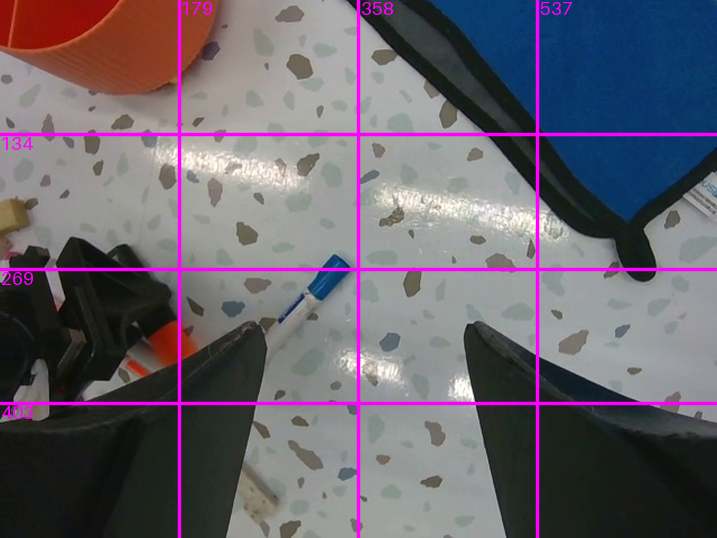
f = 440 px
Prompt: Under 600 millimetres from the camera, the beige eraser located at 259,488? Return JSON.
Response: {"value": true}

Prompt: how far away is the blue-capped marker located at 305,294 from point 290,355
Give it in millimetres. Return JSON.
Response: {"value_mm": 52}

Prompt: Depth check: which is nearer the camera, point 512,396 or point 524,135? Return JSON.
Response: {"value": "point 512,396"}

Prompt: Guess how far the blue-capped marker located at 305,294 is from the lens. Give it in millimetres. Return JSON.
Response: {"value_mm": 310}

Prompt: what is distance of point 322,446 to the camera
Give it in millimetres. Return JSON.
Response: {"value_mm": 328}

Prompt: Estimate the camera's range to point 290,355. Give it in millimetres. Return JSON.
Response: {"value_mm": 328}

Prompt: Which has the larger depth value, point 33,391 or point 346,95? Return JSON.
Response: {"value": "point 346,95"}

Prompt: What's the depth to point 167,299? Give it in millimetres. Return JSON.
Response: {"value_mm": 328}

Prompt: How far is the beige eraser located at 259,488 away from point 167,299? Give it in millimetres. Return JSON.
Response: {"value_mm": 157}

